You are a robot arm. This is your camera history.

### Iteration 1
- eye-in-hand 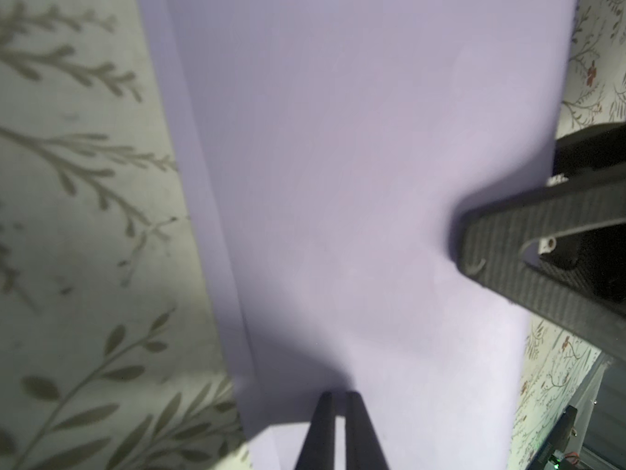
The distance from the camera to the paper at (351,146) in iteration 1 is 6.6cm.
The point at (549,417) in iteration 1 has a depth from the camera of 34.6cm.

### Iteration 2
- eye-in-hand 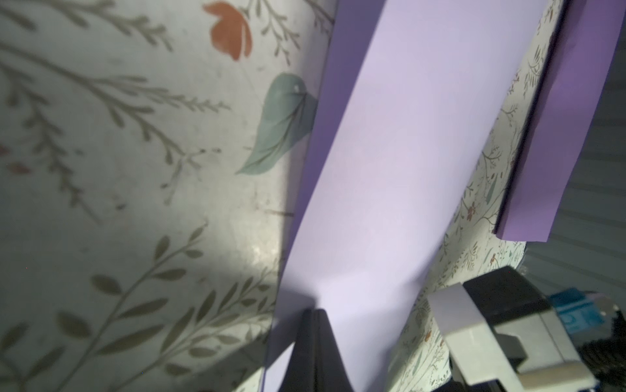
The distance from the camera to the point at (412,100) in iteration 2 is 7.4cm.

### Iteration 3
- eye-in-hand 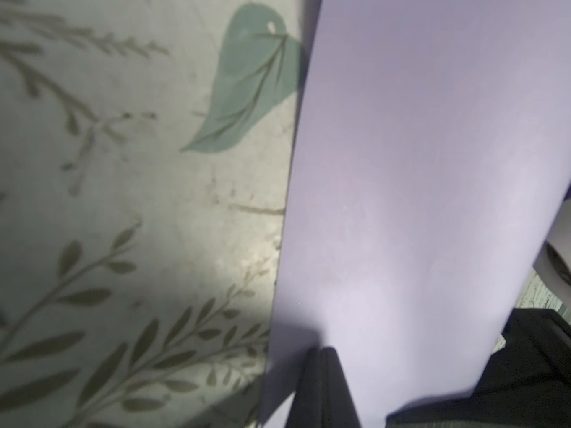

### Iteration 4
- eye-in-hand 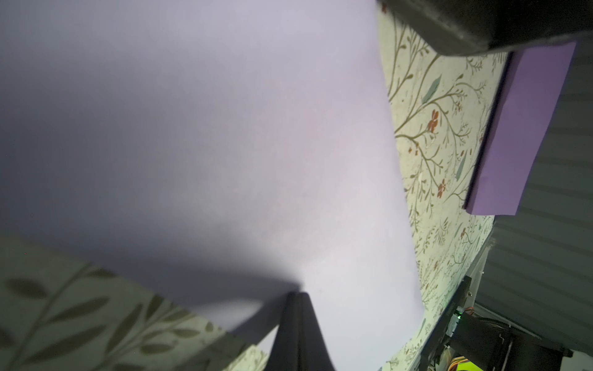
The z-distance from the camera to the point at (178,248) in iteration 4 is 6.0cm.

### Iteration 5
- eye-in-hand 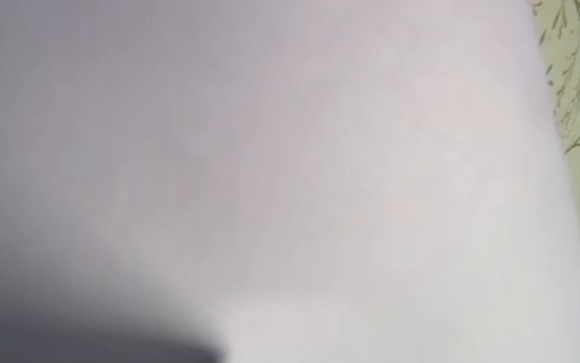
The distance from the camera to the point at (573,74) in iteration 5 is 21.9cm.
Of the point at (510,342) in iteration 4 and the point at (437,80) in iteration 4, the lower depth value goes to the point at (437,80) in iteration 4.
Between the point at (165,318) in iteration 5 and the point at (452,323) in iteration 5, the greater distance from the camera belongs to the point at (452,323) in iteration 5.
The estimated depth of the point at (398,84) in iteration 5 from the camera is 8.0cm.
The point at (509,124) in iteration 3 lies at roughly 6.6cm from the camera.
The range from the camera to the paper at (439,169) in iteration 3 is 7.2cm.
